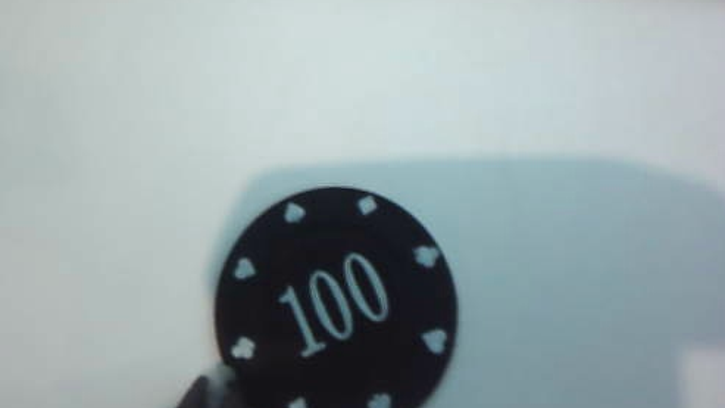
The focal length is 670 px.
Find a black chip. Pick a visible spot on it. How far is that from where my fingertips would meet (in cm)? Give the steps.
Where the fingertips would meet: at (216, 379), depth ~ 9.6 cm
Black chip: at (337, 298), depth ~ 10.2 cm
Ahead = object depth - fingertip depth = 10.2 - 9.6 = 0.6 cm
Right of the fingertips ~ 1.8 cm
Down from the fingertips ~ -1.0 cm
Distance = sqrt(ahead**2 + right**2 + down**2) = sqrt(0.6**2 + 1.8**2 + (-1.0)**2) = 2.1 cm
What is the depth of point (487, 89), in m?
0.11
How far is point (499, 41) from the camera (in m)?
0.11
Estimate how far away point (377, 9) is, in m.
0.12
